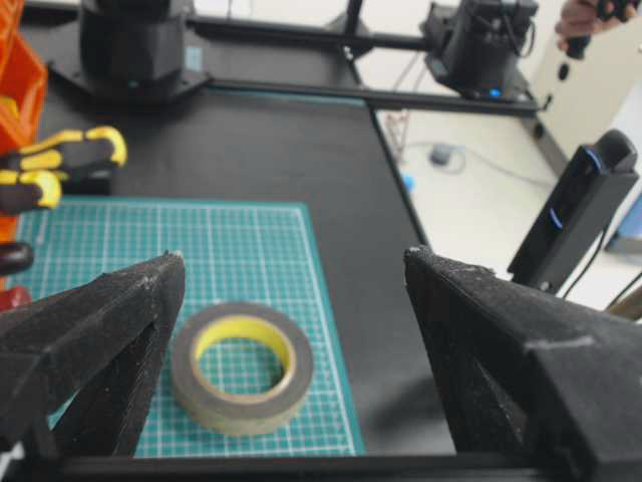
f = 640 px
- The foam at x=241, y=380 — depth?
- 53.6 cm.
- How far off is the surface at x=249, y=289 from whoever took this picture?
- 60.6 cm.
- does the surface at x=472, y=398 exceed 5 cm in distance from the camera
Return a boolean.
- True
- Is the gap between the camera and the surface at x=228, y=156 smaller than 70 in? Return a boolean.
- True
